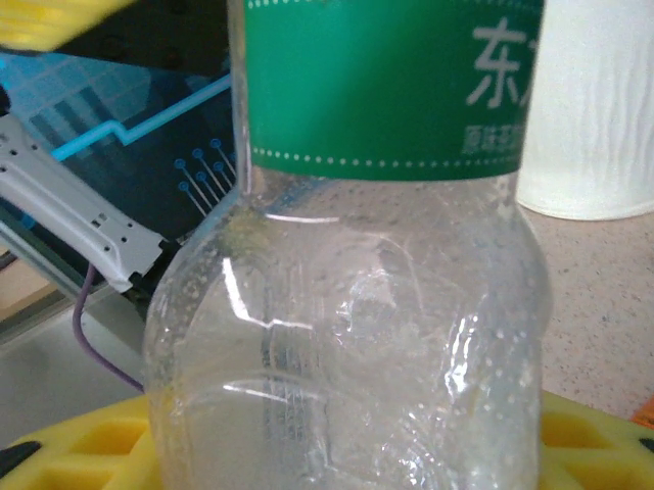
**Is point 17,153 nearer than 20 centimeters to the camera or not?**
No.

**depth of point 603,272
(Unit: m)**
About 0.386 meters from the camera.

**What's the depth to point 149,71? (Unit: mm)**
That's 620 millimeters.

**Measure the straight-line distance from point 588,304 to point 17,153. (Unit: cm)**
About 54.9 centimeters apart.

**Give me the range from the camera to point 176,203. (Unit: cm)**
Roughly 74.6 centimeters.

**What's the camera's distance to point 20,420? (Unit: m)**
The depth is 0.578 meters.

